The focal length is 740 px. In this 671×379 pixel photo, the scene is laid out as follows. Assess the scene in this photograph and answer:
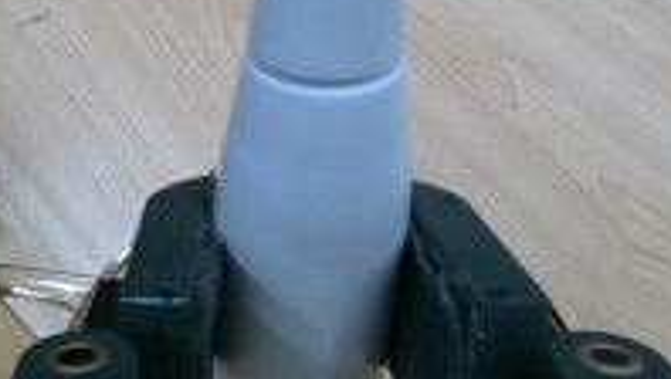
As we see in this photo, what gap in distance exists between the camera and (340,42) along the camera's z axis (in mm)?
76

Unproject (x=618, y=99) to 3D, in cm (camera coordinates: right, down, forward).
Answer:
(10.0, -3.2, 28.0)

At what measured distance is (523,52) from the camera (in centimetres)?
29.0

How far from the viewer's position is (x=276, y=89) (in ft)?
0.259

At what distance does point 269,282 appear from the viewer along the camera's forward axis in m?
0.088

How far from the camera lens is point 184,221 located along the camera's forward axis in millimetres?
89

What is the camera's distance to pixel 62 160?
247 mm

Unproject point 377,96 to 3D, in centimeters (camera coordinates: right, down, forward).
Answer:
(0.4, -1.0, 8.0)

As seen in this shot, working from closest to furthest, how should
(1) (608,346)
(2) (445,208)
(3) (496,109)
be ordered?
(1) (608,346), (2) (445,208), (3) (496,109)

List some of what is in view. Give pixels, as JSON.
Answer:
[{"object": "amber glass cup", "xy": [15, 309]}]

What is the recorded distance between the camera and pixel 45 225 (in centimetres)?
23.4

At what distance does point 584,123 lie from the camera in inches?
10.72

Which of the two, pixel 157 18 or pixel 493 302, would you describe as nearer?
pixel 493 302

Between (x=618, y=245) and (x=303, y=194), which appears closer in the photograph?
(x=303, y=194)

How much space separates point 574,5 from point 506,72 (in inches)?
1.96

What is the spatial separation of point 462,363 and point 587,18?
256 millimetres

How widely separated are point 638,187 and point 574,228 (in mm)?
30

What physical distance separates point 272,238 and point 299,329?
0.013m
